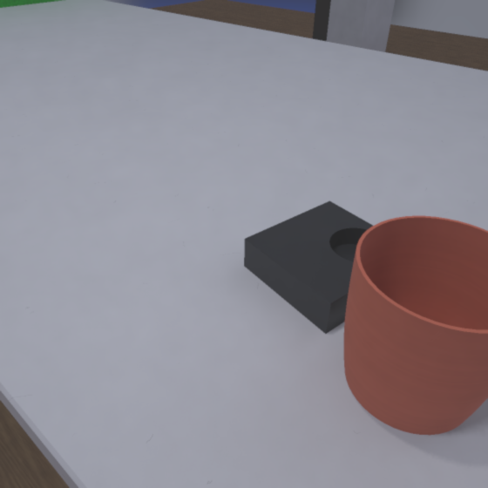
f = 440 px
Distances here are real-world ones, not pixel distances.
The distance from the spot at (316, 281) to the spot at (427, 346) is 3.7 inches.
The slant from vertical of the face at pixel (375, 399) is 8 degrees.
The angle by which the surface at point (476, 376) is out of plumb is 2 degrees.
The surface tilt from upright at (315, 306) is 0 degrees.
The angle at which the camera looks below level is 37 degrees.
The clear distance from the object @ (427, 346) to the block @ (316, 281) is 0.4 inches.
